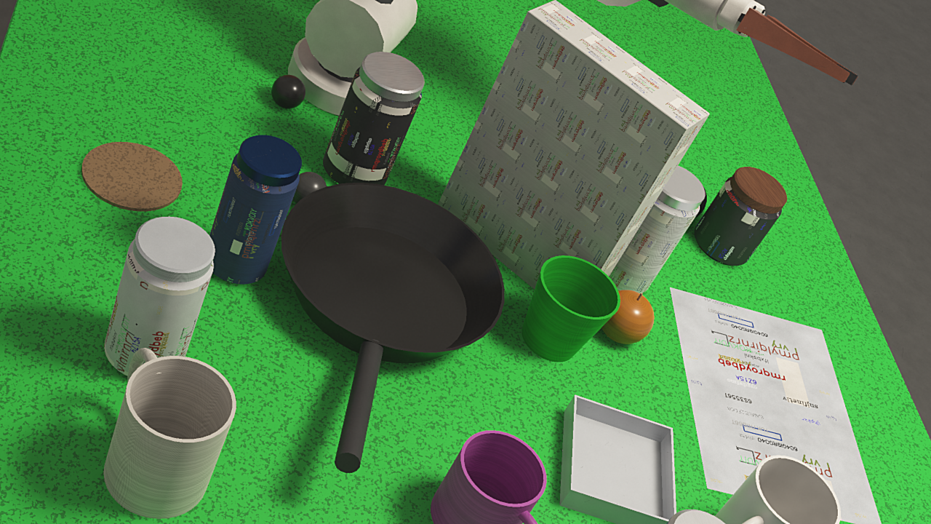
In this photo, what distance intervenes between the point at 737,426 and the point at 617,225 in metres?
0.26

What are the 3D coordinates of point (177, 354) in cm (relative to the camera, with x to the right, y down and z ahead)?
(-25.3, 8.1, 107.4)

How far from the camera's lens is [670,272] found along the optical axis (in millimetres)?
1488

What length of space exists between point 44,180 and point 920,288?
236.3cm

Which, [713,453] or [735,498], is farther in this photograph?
[713,453]

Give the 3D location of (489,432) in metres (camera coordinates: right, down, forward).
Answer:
(0.021, 0.151, 1.085)

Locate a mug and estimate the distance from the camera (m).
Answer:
[174, 410], 1.028 m

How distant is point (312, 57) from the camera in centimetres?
147.5

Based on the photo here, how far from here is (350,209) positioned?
4.336 ft

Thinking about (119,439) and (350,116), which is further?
(350,116)

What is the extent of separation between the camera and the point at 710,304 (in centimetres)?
147.0

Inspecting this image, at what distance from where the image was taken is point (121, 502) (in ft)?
3.24

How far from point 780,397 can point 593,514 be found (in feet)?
1.12

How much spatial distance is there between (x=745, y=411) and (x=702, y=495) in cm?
15.3

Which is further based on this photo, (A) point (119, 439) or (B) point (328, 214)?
(B) point (328, 214)

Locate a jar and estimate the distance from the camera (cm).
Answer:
[659, 232], 135.6 cm

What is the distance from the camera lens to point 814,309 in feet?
5.06

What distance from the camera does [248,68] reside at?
4.831 ft

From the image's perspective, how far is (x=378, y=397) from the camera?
117.3 cm
